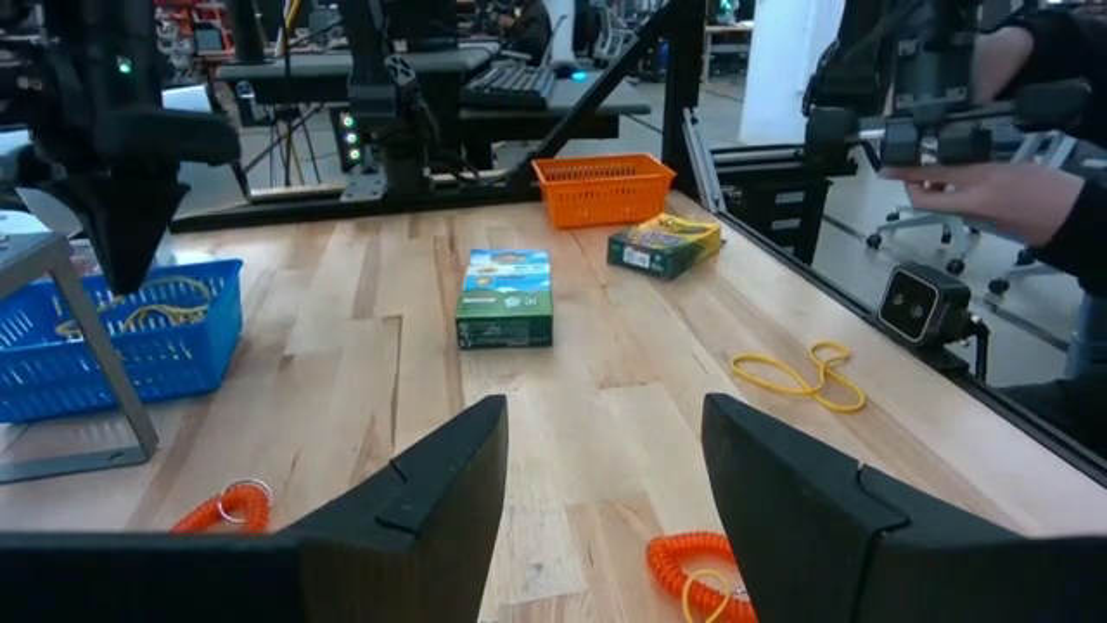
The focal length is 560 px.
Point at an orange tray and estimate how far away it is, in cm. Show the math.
Position in the image: (601, 189)
Edge pixels: (542, 194), (668, 187)
Size in the image = sqrt((668 - 542)^2 + (194 - 187)^2) = 126 px
Physical size ≈ 14.9 cm
Depth = focal length * physical size / size in the image = 560 * 14.9 / 126 = 66.2 cm
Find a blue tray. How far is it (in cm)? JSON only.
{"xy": [175, 357], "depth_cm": 35.7}
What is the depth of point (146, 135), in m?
0.30
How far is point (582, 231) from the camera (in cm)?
64.6
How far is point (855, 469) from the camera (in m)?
0.07
